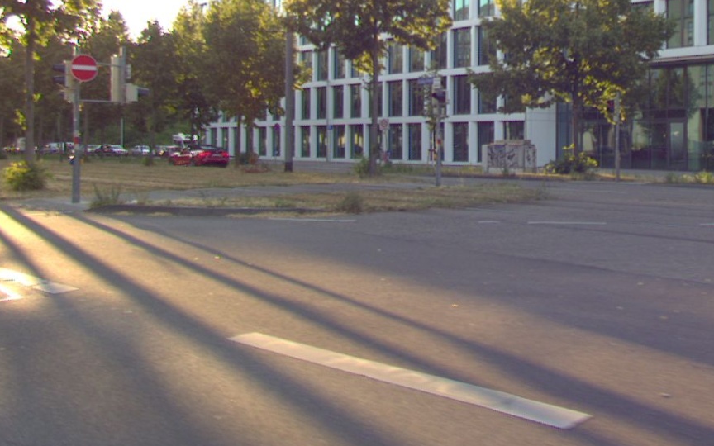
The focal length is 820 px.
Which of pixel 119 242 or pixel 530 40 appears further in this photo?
pixel 530 40

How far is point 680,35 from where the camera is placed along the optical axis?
34.6m

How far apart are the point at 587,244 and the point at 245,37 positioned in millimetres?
28303

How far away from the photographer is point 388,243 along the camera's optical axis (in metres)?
11.5

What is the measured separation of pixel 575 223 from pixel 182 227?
6526mm

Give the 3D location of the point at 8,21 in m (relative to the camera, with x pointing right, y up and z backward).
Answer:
(-9.22, 5.34, -23.34)

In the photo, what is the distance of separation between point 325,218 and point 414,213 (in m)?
1.66

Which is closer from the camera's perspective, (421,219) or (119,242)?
(119,242)

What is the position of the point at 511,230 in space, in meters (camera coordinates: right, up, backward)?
(2.32, -0.13, -12.25)

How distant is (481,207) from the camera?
53.6ft

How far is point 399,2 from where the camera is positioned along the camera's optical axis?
29117 mm

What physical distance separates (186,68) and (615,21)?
23357 mm

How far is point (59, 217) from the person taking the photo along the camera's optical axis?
17330 mm

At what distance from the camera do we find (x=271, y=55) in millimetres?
35371

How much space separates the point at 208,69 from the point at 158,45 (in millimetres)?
9819

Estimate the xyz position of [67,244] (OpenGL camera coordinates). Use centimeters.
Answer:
(-407, -24, -1273)

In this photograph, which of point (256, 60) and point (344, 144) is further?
point (344, 144)

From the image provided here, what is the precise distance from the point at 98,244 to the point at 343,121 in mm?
60388

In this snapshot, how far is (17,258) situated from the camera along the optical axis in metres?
11.2

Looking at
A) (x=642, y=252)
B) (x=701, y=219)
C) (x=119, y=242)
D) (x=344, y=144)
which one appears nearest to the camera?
(x=642, y=252)

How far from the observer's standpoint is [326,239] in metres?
11.9

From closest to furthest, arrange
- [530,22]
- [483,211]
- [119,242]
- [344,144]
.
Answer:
[119,242]
[483,211]
[530,22]
[344,144]

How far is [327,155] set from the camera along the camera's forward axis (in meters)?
69.1
